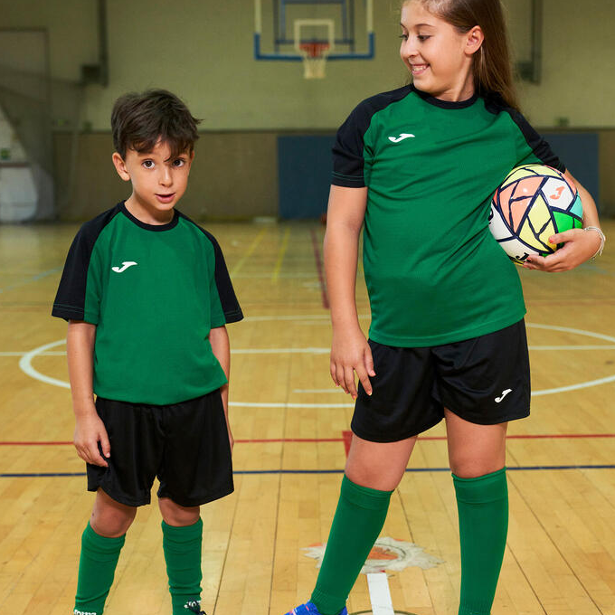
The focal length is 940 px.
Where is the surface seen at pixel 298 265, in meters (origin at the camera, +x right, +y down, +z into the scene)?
(-0.10, -0.49, 11.03)

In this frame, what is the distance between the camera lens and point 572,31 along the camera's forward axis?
59.7 ft

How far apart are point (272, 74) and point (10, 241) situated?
6.33 m

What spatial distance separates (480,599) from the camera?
1985 mm

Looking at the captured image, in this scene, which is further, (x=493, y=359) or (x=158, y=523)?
(x=158, y=523)

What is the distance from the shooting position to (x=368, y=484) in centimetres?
198

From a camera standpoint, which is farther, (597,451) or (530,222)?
(597,451)

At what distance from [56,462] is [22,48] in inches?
638

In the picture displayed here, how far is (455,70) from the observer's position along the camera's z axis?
183 cm

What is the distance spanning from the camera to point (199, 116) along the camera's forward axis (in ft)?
59.9

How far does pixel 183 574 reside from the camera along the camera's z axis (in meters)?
2.10

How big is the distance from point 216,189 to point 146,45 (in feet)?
10.0

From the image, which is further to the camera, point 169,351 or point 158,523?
point 158,523

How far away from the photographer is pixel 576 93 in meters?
18.5

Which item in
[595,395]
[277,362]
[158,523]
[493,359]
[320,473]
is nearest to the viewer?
[493,359]

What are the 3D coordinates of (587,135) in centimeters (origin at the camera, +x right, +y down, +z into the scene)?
(554, -341, 1844)

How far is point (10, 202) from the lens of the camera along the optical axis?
18.7m

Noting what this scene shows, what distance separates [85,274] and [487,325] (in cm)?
82

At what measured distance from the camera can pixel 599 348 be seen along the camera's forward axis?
5724mm

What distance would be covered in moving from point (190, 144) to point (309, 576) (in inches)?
48.2

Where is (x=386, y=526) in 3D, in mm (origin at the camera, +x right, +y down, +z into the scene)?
(243, 674, 2860)

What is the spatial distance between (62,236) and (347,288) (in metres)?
14.4

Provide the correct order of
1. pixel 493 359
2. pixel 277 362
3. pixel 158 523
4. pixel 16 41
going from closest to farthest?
pixel 493 359 → pixel 158 523 → pixel 277 362 → pixel 16 41
